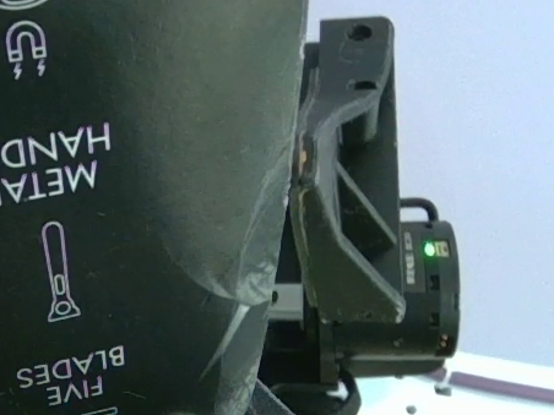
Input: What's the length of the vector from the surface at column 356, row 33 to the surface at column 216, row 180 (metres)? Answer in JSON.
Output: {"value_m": 0.197}
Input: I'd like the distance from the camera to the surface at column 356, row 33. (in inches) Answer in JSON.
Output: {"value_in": 10.6}
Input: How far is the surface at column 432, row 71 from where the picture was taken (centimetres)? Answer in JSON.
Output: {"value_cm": 72.4}
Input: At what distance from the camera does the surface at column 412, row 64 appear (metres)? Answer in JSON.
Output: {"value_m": 0.726}
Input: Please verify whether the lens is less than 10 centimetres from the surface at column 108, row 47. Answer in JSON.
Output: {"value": true}
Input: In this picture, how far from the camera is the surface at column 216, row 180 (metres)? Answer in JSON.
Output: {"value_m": 0.081}
